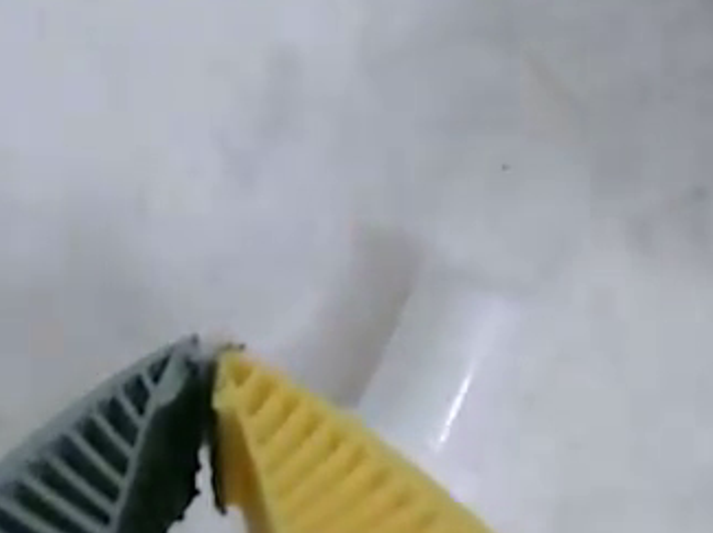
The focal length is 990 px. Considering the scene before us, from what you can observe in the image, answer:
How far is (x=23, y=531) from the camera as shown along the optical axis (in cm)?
9.7

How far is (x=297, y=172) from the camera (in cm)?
17.5

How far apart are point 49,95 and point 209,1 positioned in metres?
0.036

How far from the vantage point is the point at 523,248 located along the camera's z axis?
171 millimetres

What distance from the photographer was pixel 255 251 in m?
0.173

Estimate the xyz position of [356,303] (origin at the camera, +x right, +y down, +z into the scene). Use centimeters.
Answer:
(0.0, 0.6, 16.9)

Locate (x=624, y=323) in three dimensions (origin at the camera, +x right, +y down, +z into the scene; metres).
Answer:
(0.044, 0.009, 0.169)

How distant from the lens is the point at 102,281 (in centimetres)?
17.7

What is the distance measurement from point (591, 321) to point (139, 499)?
0.091 metres

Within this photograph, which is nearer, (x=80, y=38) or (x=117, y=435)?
(x=117, y=435)

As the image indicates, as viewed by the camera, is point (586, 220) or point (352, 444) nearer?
point (352, 444)

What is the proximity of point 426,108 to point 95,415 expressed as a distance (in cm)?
8.8

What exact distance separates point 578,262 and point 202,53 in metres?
0.077

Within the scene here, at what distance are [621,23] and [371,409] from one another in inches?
3.12

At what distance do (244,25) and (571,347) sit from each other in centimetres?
8.2

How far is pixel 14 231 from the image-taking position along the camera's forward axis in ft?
0.598

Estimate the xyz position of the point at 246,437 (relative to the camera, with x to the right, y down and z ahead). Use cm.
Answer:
(-1.3, 2.0, 11.7)

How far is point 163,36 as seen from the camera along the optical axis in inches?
7.23

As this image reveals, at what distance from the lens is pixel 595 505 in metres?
0.164

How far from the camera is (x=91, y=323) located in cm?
17.5

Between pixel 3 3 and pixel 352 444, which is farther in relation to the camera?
pixel 3 3
